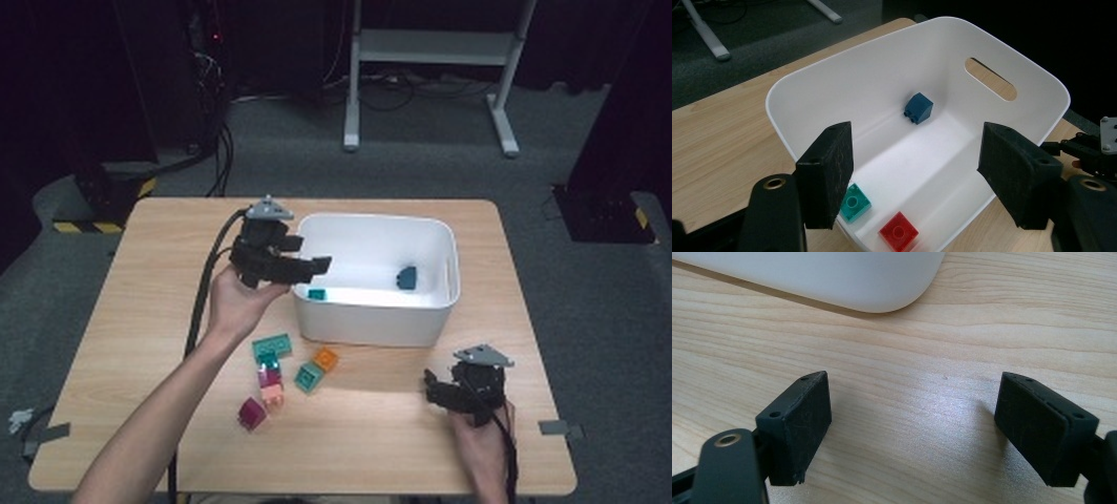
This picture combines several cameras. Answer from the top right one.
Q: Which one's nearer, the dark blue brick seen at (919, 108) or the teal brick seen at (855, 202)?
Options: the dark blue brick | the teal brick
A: the teal brick
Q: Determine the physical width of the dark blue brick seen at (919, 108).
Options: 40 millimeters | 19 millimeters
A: 40 millimeters
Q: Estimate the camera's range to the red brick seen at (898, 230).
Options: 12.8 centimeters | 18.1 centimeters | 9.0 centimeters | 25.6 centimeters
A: 25.6 centimeters
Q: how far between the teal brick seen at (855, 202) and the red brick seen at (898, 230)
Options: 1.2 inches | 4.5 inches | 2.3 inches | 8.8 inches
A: 2.3 inches
